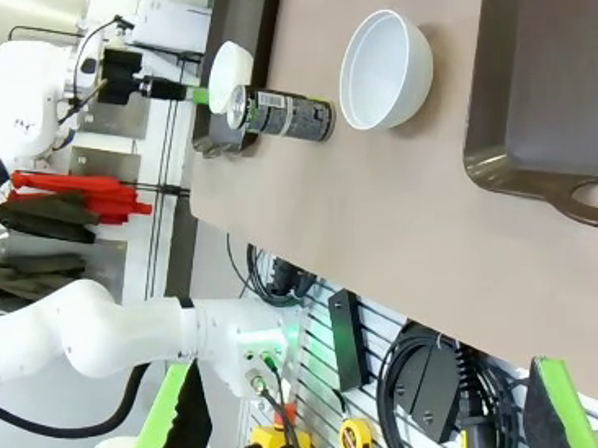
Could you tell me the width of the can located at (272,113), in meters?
About 0.048 m
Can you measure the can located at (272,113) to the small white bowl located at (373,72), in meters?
About 0.129 m
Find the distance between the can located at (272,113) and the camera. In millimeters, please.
About 642 mm
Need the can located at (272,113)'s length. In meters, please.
About 0.120 m
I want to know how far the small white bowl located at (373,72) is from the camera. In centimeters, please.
About 58.0 cm
